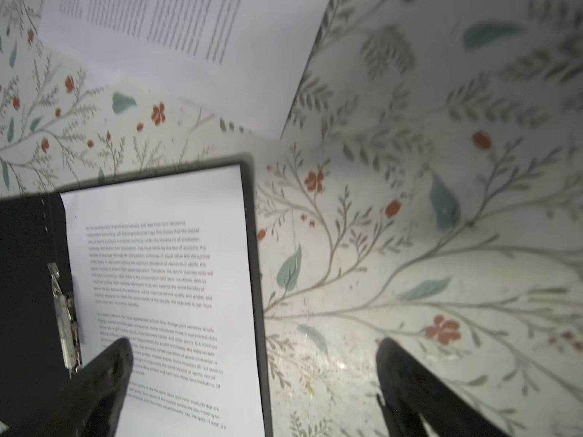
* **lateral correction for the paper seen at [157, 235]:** Left: 8 cm.
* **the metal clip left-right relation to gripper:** Left.
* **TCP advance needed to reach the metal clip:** 12 cm.
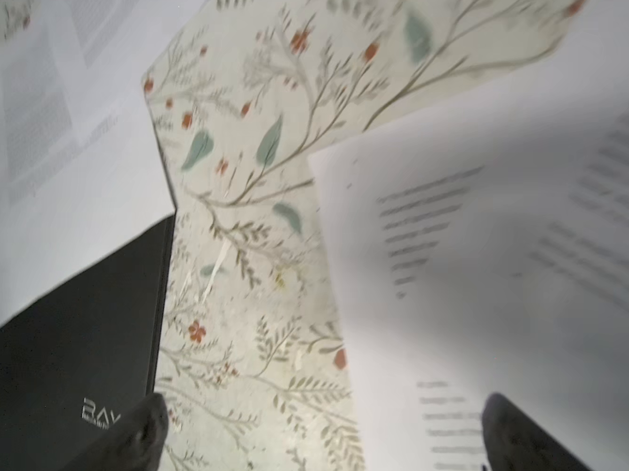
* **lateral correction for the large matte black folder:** Left: 22 cm.
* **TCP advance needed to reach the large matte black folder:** 13 cm.
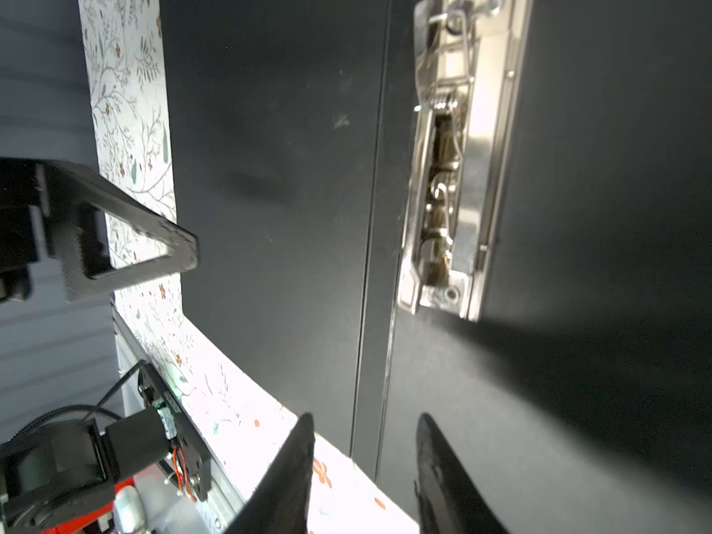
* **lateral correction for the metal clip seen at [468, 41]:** Right: 3 cm.
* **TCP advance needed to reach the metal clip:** 5 cm.
